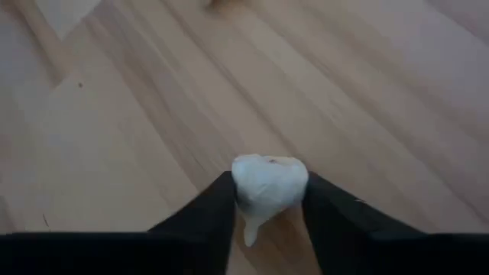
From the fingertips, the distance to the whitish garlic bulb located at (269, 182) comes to 1.6cm.
